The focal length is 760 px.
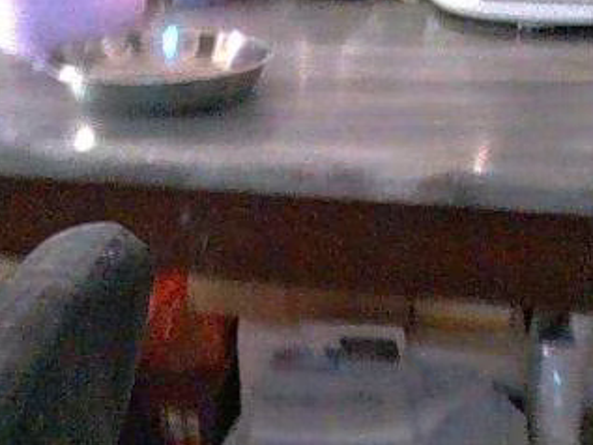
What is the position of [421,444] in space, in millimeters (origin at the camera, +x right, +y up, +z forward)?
(140, -247, 840)

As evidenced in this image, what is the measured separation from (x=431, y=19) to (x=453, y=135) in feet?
1.240

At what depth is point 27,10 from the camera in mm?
542

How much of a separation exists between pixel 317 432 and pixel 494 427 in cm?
20.4

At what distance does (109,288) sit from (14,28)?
525 mm

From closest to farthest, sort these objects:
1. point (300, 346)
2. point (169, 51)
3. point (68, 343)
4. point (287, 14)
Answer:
point (68, 343) → point (169, 51) → point (287, 14) → point (300, 346)

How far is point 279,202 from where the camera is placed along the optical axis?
0.420 metres

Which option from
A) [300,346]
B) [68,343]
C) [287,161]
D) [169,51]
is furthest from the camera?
[300,346]

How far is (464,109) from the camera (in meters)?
0.480

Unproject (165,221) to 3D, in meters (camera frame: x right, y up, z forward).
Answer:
(-0.076, 0.001, 0.446)

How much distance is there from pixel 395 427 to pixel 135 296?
2.642ft

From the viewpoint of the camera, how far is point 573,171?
0.380 meters

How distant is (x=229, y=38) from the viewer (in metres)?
0.550

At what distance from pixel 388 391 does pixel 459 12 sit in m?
0.447

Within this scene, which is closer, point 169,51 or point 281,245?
point 281,245

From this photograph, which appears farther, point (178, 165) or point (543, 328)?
point (543, 328)

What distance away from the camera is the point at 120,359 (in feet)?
0.295

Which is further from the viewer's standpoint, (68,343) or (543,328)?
(543,328)

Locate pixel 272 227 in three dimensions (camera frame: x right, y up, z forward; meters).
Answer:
(-0.014, -0.003, 0.435)

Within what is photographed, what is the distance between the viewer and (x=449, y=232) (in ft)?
1.360

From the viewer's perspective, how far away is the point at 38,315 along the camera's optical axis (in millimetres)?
74

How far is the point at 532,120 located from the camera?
0.459m

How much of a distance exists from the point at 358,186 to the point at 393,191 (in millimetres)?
19
